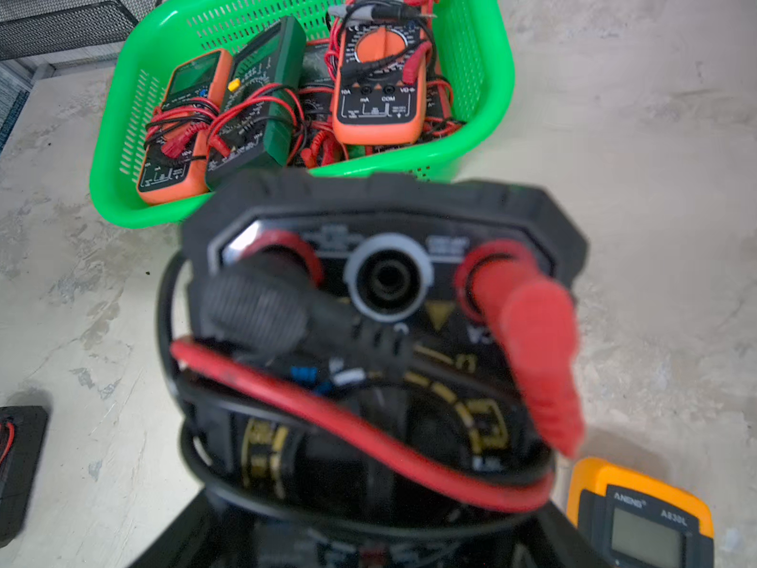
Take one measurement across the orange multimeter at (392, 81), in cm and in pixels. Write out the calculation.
True size ≈ 7.7 cm
Edge pixels: (336, 75), (425, 86)
Size in the image = √((425 − 336)² + (86 − 75)²) = 90 px
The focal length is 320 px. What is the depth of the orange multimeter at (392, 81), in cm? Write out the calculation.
Depth = focal length × true size / size in the image = 320 × 7.7 / 90 = 27.4 cm
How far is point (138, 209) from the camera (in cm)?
30.9
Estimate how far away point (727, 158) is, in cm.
27.6
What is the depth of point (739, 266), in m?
0.251
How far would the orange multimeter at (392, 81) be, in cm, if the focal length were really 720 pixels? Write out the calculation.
Depth = focal length × true size / size in the image = 720 × 7.7 / 90 = 61.6 cm
